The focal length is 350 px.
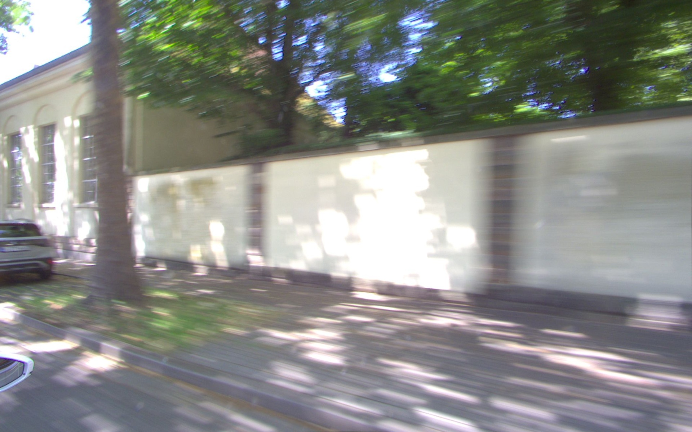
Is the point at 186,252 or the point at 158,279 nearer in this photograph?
the point at 158,279

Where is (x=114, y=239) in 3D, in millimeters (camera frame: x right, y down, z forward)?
(-3650, 260, 5564)

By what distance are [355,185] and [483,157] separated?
2.44 metres

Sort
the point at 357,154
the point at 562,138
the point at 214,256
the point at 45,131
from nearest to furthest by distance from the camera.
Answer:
the point at 562,138 < the point at 357,154 < the point at 214,256 < the point at 45,131

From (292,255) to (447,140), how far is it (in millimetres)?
4054

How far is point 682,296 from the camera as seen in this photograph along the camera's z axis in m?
4.41

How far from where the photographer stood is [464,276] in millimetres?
5854

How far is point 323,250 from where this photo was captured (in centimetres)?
744

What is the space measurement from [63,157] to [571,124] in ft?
56.4

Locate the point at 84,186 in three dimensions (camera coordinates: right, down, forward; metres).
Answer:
(-10.29, -1.35, 13.91)

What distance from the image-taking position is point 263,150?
8.51 m

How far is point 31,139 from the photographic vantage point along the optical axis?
15.7 m

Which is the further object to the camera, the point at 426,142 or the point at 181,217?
the point at 181,217

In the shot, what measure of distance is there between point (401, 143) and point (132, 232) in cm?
476

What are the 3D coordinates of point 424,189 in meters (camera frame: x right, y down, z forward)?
(1.36, -0.56, 6.22)

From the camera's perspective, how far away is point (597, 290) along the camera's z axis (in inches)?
192

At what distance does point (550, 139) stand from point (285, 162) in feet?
17.0

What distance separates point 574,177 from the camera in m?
5.03

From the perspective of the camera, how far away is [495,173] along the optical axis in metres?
5.52

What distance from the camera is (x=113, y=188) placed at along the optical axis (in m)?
5.50

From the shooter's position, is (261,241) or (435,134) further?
(261,241)

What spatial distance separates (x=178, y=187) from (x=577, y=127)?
9.65 metres

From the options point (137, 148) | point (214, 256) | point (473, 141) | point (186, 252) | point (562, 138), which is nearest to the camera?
point (562, 138)
